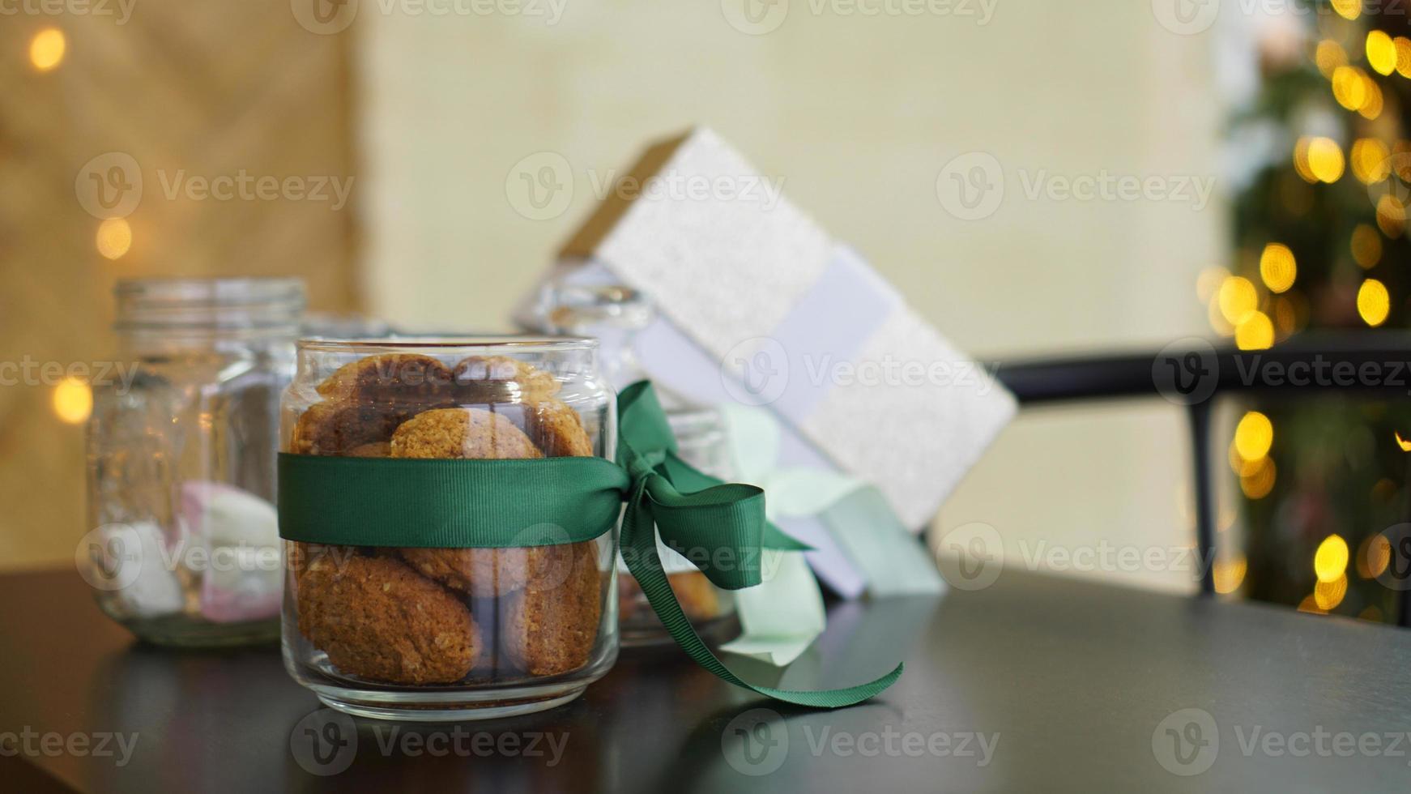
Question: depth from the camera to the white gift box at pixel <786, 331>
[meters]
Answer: 0.761 meters

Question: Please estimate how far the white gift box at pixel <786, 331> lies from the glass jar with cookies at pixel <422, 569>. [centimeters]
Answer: 25.9 centimeters

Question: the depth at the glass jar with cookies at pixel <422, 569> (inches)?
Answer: 21.1 inches

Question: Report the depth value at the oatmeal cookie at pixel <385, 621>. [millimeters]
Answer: 534 millimeters

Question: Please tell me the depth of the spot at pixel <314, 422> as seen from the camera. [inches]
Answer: 21.8 inches

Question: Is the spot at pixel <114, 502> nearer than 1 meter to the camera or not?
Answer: Yes

